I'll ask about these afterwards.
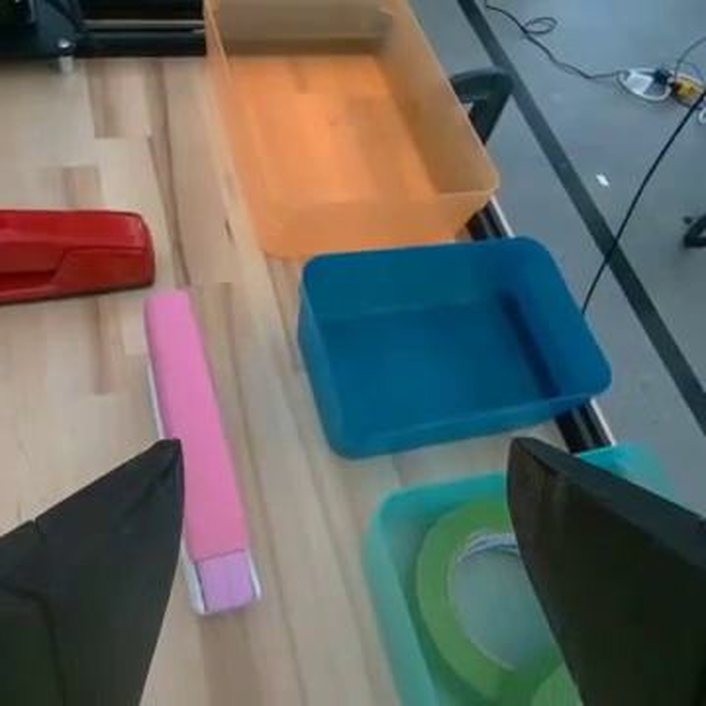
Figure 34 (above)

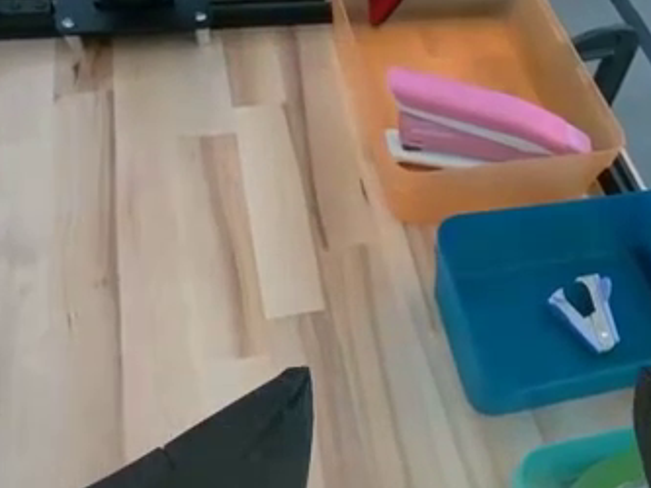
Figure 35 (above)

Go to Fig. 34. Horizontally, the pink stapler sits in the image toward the left.
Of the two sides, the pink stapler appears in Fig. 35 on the right.
